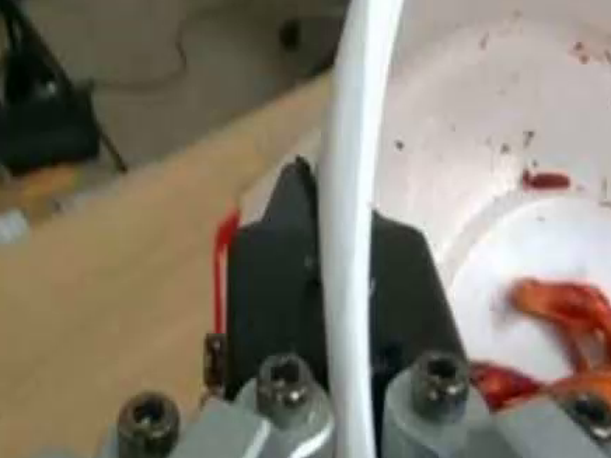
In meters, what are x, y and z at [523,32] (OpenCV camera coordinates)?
(0.069, -0.047, 0.219)

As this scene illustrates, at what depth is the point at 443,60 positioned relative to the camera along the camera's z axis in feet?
0.698

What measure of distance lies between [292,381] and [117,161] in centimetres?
203.0

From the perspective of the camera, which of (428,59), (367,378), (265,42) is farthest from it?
(265,42)

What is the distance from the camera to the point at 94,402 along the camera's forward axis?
497 millimetres

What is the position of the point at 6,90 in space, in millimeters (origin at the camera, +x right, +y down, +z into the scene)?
(-960, -335, 2097)

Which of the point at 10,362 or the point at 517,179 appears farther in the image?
the point at 10,362

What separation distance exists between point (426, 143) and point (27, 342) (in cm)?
42.5

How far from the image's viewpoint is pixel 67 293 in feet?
1.855

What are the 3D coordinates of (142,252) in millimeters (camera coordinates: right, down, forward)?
(-146, 16, 596)

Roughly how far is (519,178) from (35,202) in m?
1.760

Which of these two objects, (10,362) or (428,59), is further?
(10,362)

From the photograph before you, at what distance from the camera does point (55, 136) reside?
199.1 centimetres

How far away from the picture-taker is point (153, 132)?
2144 millimetres

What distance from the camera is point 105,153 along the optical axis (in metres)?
2.097

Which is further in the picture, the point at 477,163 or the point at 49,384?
the point at 49,384

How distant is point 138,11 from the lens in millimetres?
2620

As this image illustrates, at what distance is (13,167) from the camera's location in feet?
6.369

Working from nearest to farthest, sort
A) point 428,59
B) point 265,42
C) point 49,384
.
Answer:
point 428,59 → point 49,384 → point 265,42

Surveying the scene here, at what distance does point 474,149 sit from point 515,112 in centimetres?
1.7

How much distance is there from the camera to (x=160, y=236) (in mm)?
608

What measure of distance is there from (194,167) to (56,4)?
227.4 centimetres
